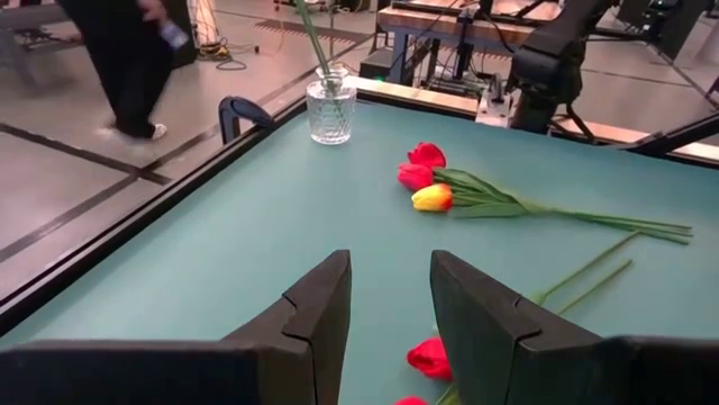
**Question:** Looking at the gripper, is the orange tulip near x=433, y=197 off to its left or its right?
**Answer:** Right

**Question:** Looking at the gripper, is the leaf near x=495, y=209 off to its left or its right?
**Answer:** Right

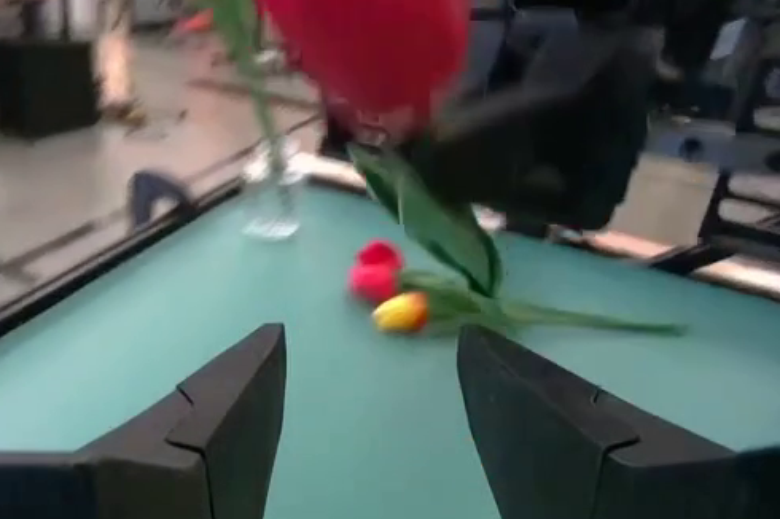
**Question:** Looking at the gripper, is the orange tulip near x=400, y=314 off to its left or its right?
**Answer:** Right

